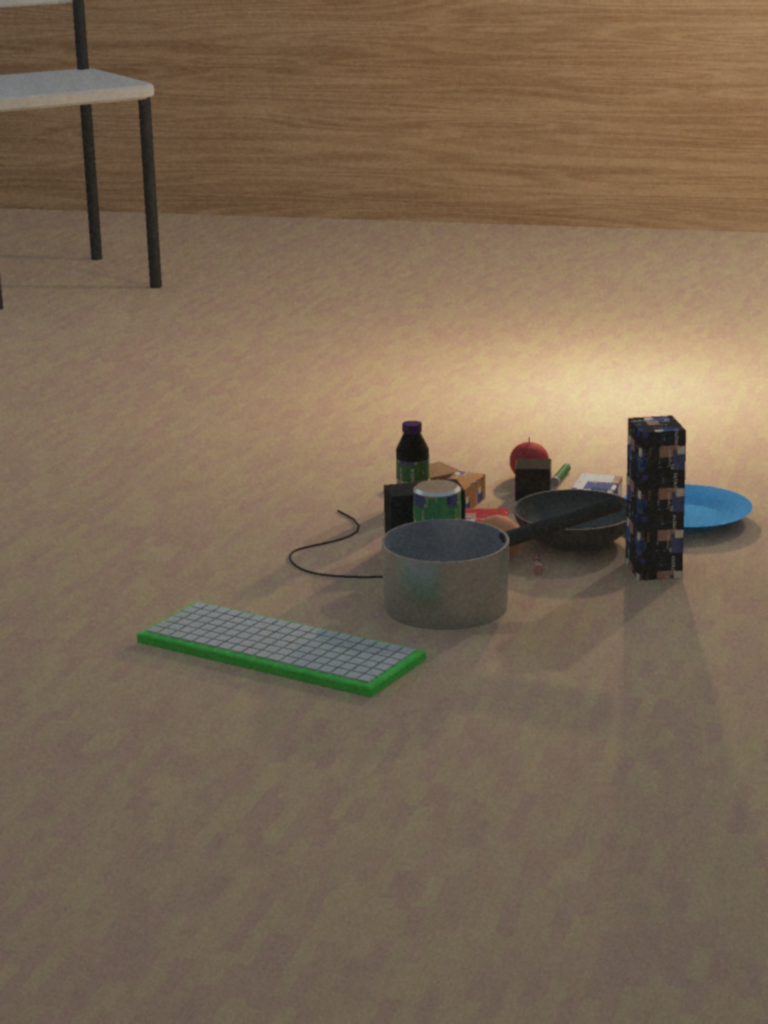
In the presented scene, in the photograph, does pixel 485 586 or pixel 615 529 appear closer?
pixel 485 586

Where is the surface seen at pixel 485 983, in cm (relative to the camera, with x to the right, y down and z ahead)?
(9.2, 42.7, 179.2)

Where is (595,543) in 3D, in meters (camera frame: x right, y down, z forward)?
(0.300, 0.045, 2.809)

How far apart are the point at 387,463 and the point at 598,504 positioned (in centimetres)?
65.3

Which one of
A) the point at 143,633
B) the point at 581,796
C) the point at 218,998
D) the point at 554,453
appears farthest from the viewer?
the point at 554,453

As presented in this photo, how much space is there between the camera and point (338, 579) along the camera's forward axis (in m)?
2.761

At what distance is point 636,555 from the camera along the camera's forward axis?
272.6cm

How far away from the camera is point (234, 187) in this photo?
5.352m

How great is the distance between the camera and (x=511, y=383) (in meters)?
3.704

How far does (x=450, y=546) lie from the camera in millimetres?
2713

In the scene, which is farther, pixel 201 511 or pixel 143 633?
pixel 201 511

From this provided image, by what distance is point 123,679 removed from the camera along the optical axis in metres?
2.453

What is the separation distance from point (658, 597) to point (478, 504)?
0.461 meters

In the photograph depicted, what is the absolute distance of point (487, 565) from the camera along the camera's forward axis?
8.420 feet

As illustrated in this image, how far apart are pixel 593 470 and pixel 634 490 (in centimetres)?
48.4

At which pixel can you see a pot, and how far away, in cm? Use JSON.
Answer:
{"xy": [466, 581], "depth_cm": 255.8}

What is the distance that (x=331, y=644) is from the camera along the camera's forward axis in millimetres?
2501

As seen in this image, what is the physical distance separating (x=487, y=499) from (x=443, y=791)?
983 millimetres
